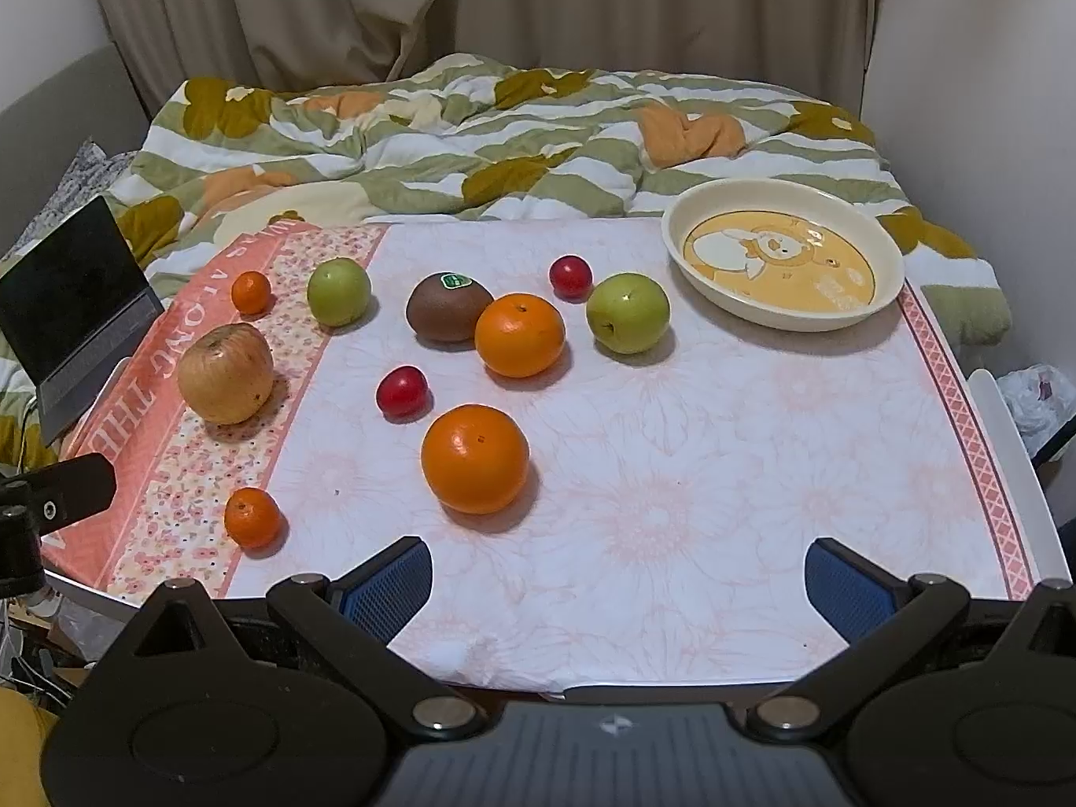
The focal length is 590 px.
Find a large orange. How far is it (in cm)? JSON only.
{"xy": [477, 454], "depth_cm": 29.1}
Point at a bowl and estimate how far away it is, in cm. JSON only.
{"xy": [783, 255], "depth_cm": 46.9}
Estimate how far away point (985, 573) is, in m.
0.280
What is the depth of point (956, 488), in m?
0.321
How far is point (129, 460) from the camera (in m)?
0.322
